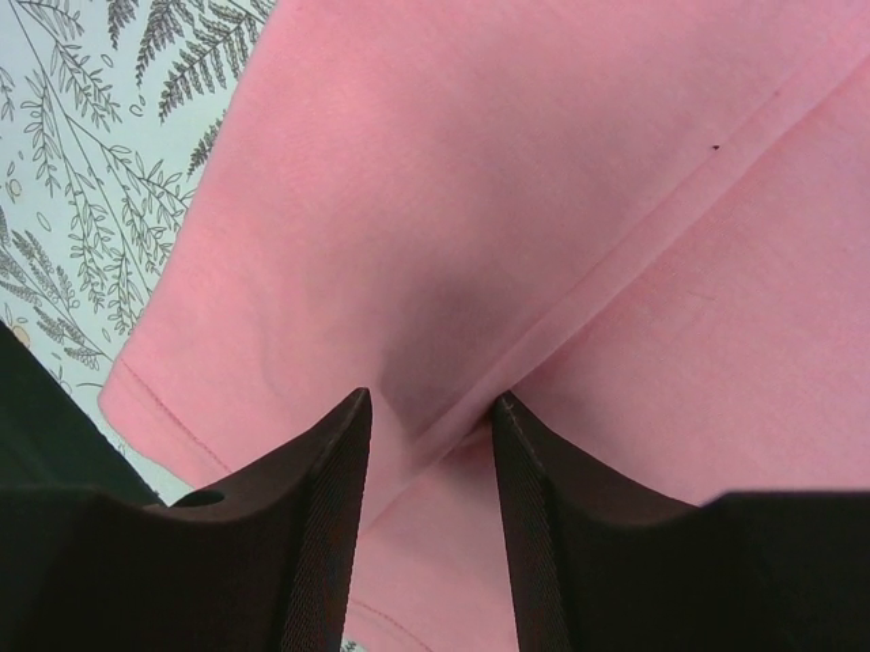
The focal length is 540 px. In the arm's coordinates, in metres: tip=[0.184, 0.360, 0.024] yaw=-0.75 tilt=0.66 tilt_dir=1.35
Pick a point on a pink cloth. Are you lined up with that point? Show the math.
Pink cloth: at (593, 207)
Spot straight below the gripper: (439, 391)
Gap right in the picture: about 0.039 m
Gap up in the picture: about 0.054 m
Picture right, in the arm's axes = (cos(yaw), sin(yaw)) = (cos(-0.75), sin(-0.75)) = (0.732, -0.682)
Picture up, in the arm's axes = (-sin(yaw), cos(yaw)) = (0.682, 0.732)
Move = gap right * picture right + gap up * picture up = 0.039 * (0.732, -0.682) + 0.054 * (0.682, 0.732) = (0.065, 0.013) m
Target = tip + move = (0.184, 0.360) + (0.065, 0.013) = (0.249, 0.373) m
Length of the move = sqrt(0.065^2 + 0.013^2) = 0.066 m
Lined up (within 0.02 m)? 0.066 >= 0.02, so no
